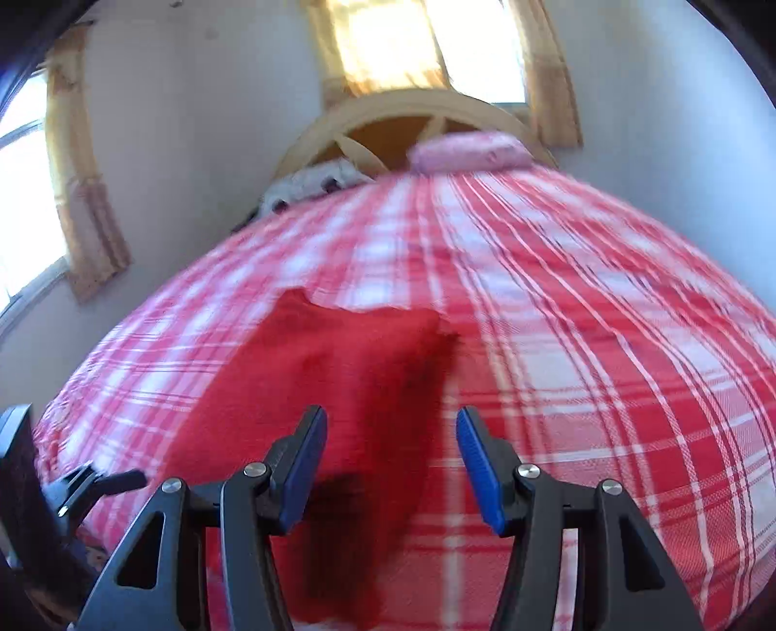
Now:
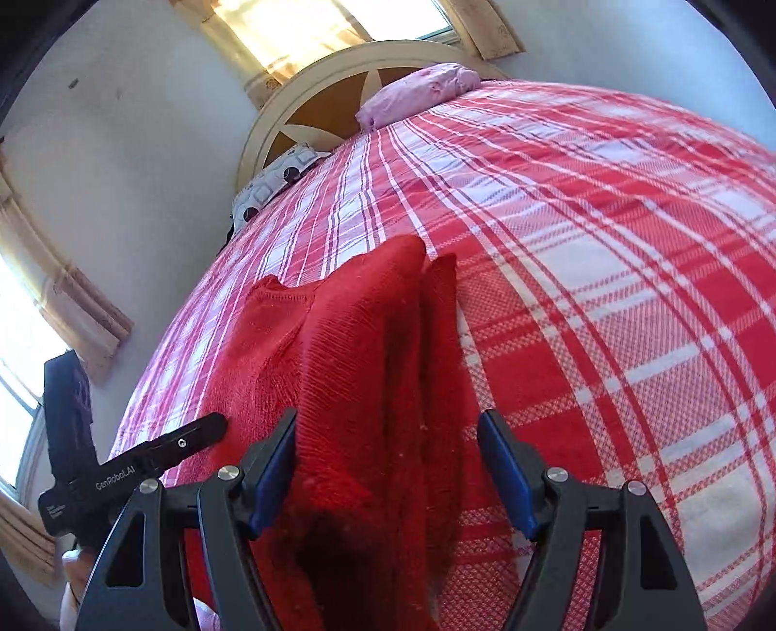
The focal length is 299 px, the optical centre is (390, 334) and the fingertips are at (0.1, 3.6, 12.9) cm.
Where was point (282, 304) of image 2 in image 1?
[308, 319]
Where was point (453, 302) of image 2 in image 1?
[445, 368]
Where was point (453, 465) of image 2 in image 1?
[420, 482]
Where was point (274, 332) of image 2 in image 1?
[295, 340]
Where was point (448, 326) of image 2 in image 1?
[438, 385]
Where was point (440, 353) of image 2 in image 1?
[428, 402]
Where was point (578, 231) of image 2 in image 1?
[558, 346]
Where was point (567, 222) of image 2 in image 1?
[552, 335]
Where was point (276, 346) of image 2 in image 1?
[296, 354]
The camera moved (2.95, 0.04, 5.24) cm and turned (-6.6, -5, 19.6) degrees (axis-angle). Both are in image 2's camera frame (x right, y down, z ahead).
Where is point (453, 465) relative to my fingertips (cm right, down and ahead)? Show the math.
In image 1: (420, 482)
Lens distortion: too large to triangulate
Estimated depth ≈ 11.5 cm
Right of the camera ≈ 2.7 cm
Down from the camera ≈ 5.5 cm
From the fingertips = (right, down, depth) − fingertips = (2.7, 5.5, 11.5) − (0.1, 3.6, 12.9) = (2.6, 1.9, -1.4) cm
Between the fingers? maybe
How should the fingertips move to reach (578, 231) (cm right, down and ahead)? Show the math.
In image 1: (558, 346)
Lens distortion: too large to triangulate
Estimated depth ≈ 16.2 cm
Right of the camera ≈ 12.5 cm
Down from the camera ≈ -6.8 cm
From the fingertips = (right, down, depth) − fingertips = (12.5, -6.8, 16.2) − (0.1, 3.6, 12.9) = (12.4, -10.4, 3.3) cm
Between the fingers? no
